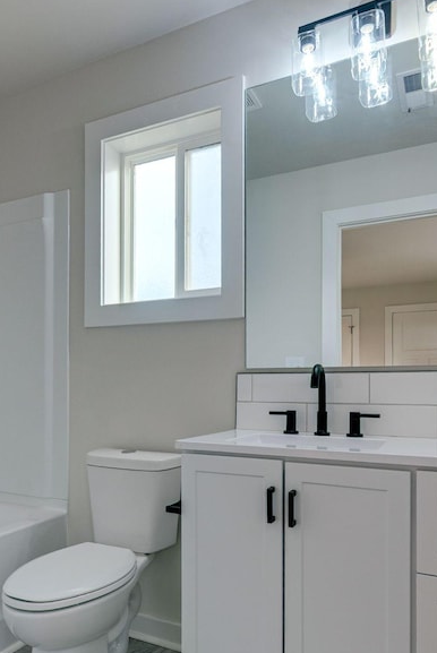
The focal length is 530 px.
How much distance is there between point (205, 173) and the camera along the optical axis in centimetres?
232

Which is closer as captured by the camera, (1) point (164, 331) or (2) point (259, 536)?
(2) point (259, 536)

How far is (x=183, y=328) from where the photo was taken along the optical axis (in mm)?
2187

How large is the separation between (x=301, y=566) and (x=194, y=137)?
178cm

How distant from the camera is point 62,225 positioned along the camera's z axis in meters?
2.53

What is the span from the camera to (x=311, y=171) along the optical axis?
6.58ft

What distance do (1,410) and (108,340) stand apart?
0.75 meters

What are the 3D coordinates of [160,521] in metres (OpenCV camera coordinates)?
(-0.22, 0.74, 1.94)

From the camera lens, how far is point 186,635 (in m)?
1.52

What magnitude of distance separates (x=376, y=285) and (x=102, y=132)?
144 centimetres

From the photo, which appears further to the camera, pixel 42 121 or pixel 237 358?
pixel 42 121

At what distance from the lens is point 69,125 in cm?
258

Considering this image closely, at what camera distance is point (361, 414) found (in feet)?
5.84

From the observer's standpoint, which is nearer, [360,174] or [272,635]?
[272,635]

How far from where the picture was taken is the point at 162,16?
7.37ft

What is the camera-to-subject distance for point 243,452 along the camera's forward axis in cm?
148

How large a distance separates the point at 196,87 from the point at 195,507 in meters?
1.67

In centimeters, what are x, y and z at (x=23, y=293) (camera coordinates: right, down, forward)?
(-97, -16, 261)

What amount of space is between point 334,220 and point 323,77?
1.70 ft

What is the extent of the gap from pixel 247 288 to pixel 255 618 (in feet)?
3.79

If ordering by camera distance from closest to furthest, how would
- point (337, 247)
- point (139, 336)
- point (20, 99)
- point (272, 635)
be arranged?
point (272, 635) < point (337, 247) < point (139, 336) < point (20, 99)

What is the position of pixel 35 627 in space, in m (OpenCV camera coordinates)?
(-0.53, 0.87, 1.45)

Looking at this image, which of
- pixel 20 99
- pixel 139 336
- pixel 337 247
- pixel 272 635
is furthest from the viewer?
pixel 20 99
